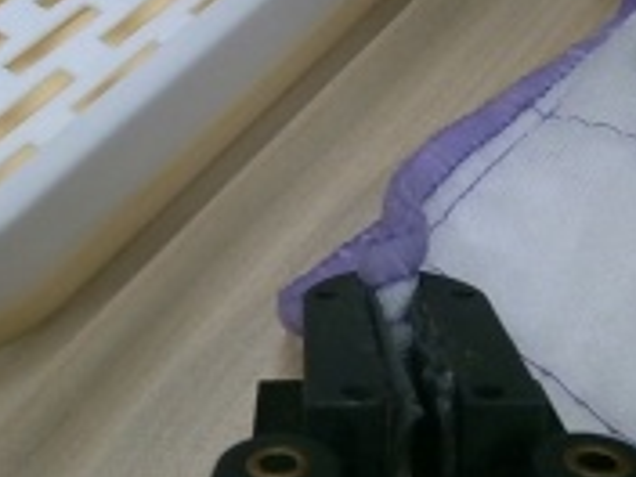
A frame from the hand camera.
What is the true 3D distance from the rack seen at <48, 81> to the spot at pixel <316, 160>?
Approx. 5.1 cm.

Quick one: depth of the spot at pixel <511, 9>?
Approx. 17.4 cm.

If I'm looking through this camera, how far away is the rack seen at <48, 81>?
Approx. 14.6 cm.

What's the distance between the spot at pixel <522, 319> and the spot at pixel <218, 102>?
Approx. 6.7 cm.

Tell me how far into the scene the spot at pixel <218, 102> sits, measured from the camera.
Approx. 14.1 cm.

